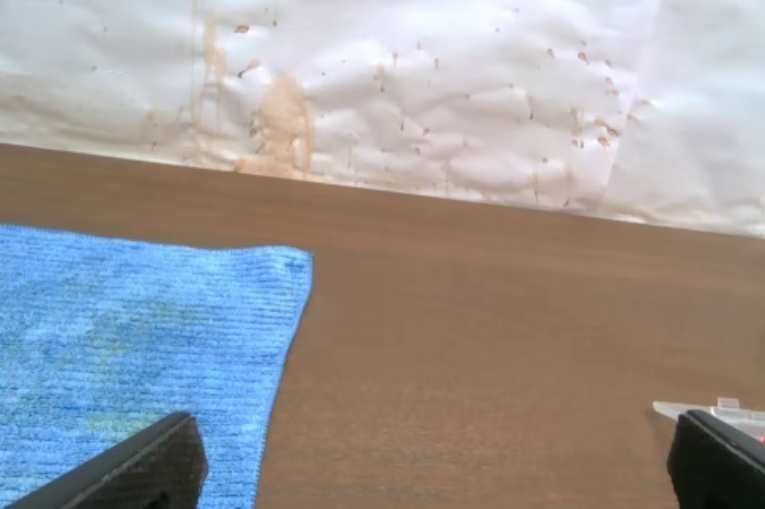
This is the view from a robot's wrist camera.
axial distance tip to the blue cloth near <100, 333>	19.0 centimeters.
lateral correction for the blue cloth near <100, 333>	Left.
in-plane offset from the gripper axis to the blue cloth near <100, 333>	Left: 22.5 centimeters, down: 12.0 centimeters.
